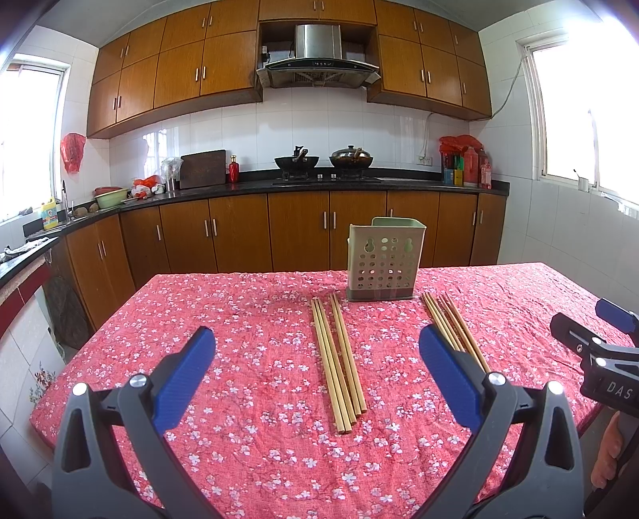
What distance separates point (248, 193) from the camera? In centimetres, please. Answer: 142.1 centimetres
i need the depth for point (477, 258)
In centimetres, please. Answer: 177.6 centimetres
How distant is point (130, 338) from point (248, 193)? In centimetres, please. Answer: 124.0 centimetres
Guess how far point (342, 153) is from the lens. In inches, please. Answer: 63.7 inches
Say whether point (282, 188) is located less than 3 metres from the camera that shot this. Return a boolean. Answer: true
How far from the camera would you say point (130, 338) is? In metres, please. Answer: 0.310 metres
